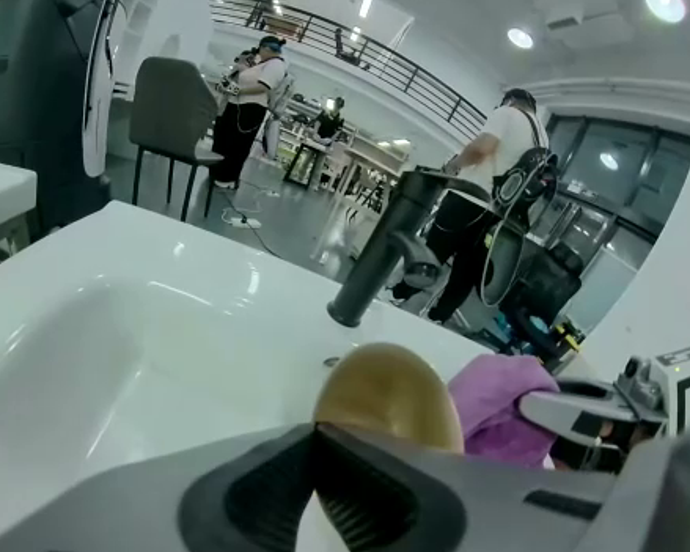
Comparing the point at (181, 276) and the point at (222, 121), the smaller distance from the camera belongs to the point at (181, 276).
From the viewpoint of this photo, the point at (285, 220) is 189.9 cm away.
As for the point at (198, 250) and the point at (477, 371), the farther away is the point at (198, 250).
